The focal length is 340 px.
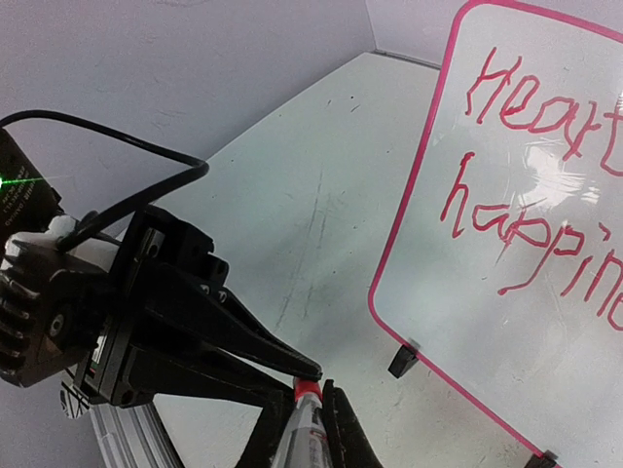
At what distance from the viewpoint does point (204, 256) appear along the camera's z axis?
0.597 ft

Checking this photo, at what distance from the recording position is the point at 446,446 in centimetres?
23.4

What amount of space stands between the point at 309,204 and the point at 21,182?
362mm

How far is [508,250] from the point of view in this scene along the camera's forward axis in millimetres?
190

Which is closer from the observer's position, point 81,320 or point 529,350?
point 81,320

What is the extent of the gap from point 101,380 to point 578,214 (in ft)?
0.867

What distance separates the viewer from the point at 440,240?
0.756 feet

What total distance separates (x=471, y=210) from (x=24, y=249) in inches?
9.12

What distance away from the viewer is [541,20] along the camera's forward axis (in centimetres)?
13.6

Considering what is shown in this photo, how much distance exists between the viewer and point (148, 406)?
34.4 cm

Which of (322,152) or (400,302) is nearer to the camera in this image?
(400,302)

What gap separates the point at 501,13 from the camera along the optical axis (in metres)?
0.153

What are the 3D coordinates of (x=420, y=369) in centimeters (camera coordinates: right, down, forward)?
(10.8, 12.5, 28.4)

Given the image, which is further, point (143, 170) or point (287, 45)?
point (287, 45)

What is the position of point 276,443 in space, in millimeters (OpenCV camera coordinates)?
(-6, 48, 67)

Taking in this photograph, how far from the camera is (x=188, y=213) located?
53.4cm

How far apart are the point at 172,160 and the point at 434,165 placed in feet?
1.677
